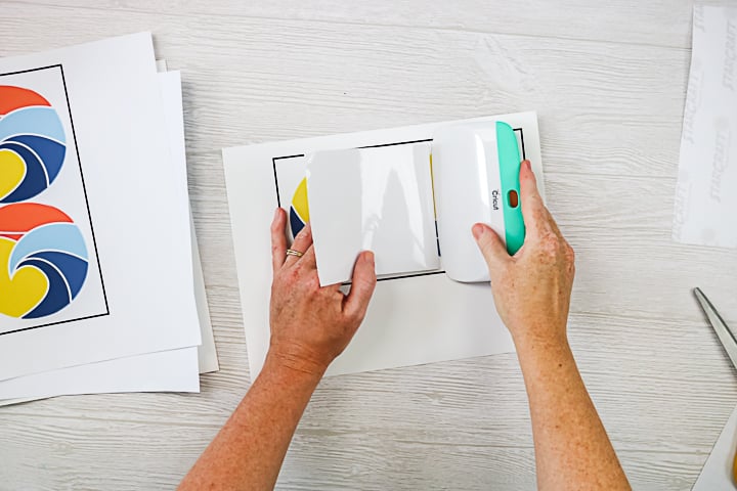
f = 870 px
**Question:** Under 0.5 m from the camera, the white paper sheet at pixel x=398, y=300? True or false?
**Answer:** false

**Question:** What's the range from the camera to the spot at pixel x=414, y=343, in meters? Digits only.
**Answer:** 0.774

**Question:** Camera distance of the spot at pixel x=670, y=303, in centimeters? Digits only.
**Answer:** 78.9

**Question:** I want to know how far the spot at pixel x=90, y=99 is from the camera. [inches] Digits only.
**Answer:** 29.9

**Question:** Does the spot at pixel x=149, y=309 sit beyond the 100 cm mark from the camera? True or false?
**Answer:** false

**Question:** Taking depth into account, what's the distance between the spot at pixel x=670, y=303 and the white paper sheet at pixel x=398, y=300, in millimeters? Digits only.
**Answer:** 247

